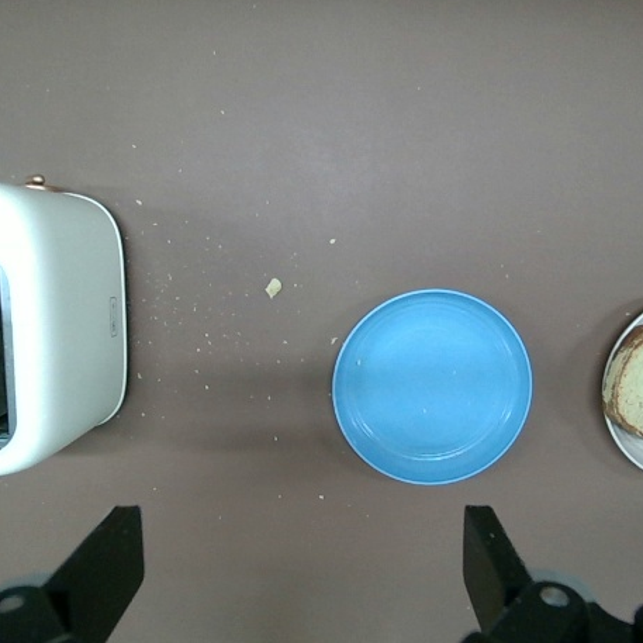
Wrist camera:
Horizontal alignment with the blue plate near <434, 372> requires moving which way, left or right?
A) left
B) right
B
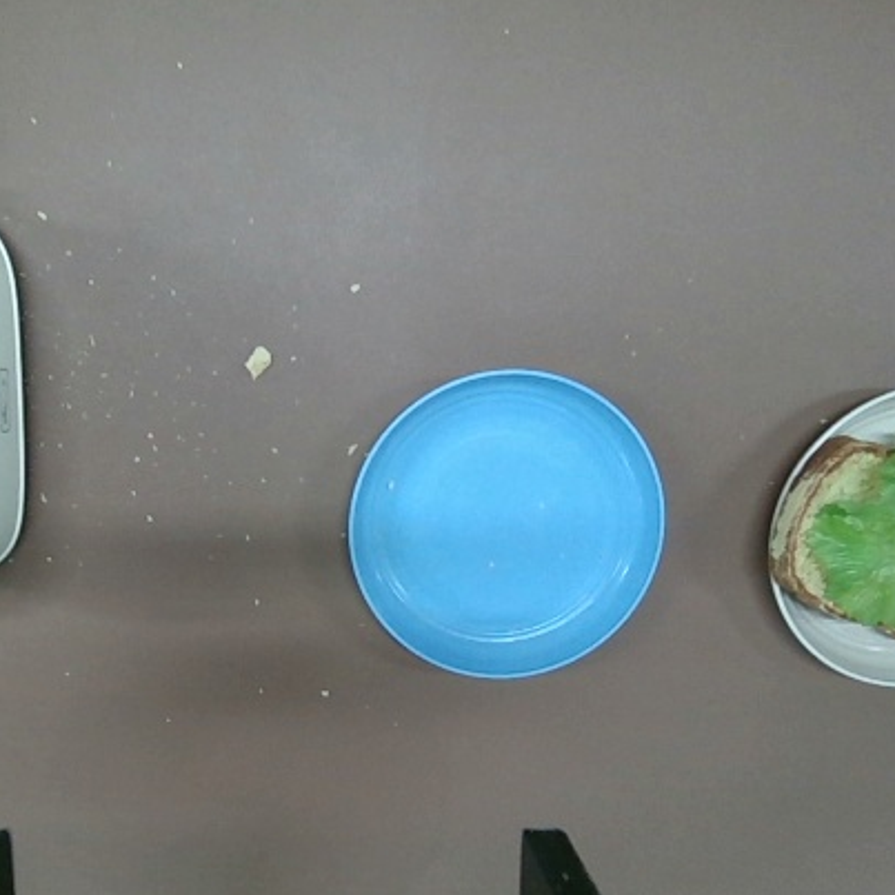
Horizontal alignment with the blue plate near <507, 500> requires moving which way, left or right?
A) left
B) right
B
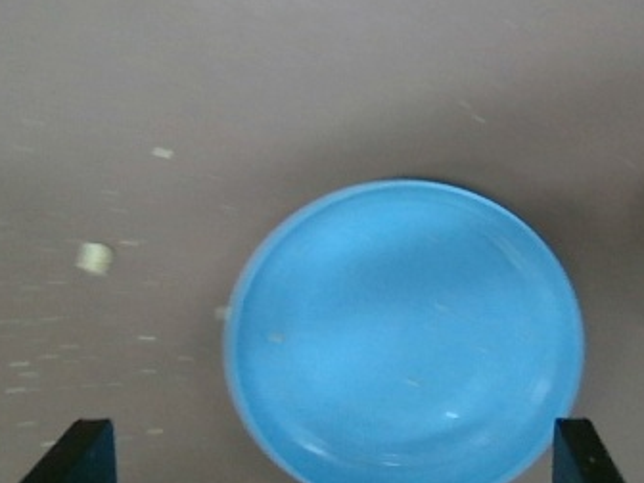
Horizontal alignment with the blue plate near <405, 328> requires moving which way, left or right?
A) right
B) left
A
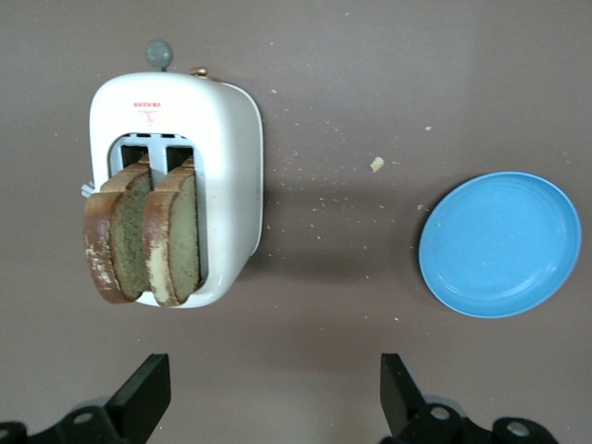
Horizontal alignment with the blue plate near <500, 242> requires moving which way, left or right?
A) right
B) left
A
